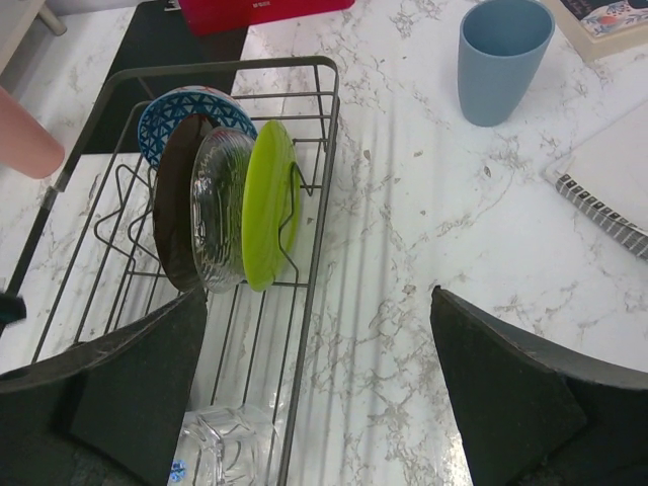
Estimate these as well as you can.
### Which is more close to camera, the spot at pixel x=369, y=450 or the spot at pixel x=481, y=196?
spot at pixel x=369, y=450

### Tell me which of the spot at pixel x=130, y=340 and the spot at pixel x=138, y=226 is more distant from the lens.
spot at pixel x=138, y=226

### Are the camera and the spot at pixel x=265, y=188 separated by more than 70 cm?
no

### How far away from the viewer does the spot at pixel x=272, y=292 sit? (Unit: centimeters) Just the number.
40.2

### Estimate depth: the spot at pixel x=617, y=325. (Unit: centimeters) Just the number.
32.8

